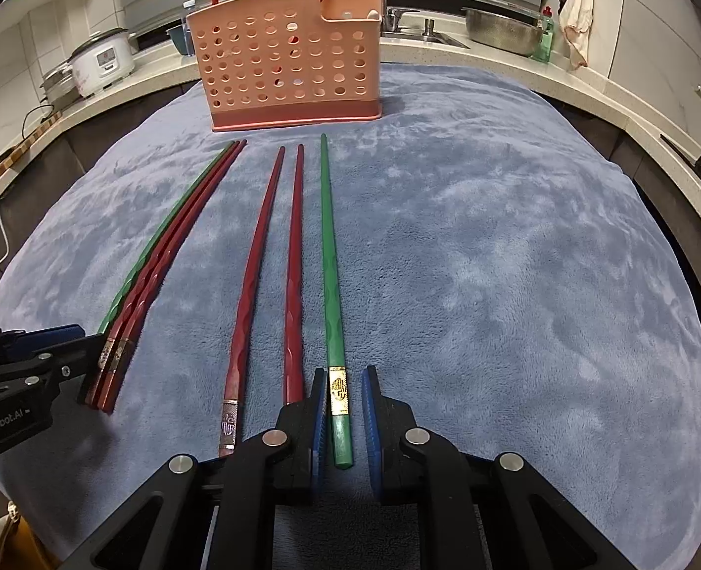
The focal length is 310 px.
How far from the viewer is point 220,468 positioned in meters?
0.068

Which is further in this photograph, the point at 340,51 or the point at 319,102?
the point at 319,102

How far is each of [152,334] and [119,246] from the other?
93 millimetres

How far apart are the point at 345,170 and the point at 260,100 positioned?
142 mm

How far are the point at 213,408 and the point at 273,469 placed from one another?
55 millimetres

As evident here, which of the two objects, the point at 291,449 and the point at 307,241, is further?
the point at 307,241

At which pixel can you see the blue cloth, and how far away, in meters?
[493,248], 0.157 meters

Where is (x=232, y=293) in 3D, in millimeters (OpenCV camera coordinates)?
(-58, 4, 144)

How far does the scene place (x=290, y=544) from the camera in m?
0.077

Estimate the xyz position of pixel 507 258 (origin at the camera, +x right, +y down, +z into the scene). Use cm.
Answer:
(8.6, -1.6, 15.2)

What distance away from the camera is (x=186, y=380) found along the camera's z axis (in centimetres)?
11.6

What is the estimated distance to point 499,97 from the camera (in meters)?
0.344

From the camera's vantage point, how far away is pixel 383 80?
36.5 cm

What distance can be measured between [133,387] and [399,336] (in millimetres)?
128

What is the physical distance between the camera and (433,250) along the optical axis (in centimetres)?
15.8

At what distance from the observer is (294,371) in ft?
0.390

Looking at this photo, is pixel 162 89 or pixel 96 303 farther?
pixel 162 89

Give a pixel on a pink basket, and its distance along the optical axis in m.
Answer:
(290, 70), 0.228 m

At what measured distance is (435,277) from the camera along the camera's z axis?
0.147 metres
